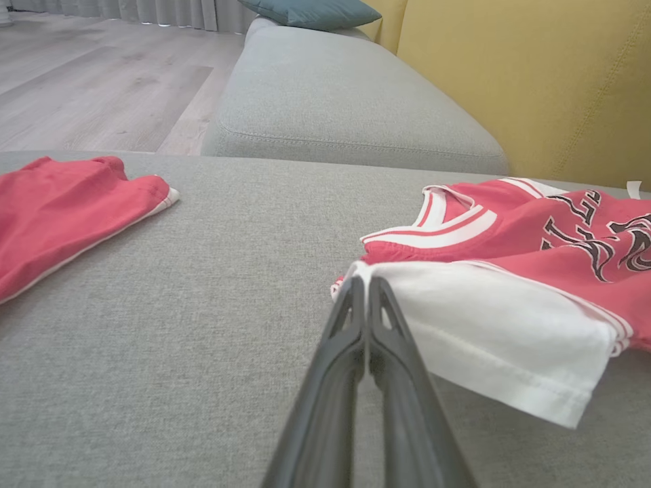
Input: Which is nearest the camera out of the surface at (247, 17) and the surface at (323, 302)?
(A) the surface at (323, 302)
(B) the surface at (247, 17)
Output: (A)
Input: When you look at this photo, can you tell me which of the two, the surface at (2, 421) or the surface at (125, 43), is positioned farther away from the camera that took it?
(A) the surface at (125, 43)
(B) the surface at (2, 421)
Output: (A)
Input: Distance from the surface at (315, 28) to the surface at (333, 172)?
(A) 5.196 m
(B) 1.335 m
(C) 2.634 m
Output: (B)
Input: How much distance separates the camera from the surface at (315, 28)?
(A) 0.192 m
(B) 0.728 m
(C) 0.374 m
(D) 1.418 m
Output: (D)
